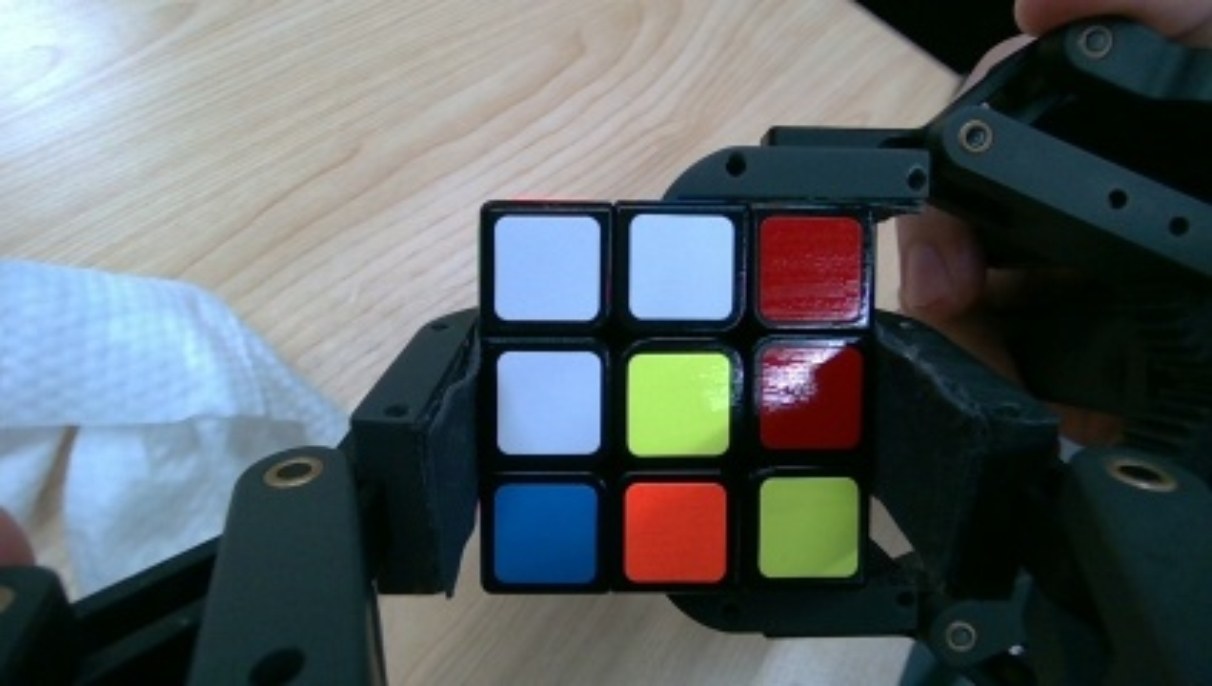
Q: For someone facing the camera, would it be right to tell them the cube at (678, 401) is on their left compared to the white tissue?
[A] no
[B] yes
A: B
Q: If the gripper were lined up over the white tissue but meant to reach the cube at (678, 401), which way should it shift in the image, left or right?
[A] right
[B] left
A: A
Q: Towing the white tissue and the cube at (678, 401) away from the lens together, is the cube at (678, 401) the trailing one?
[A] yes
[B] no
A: A
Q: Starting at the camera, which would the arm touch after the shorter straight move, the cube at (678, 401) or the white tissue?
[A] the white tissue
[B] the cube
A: B
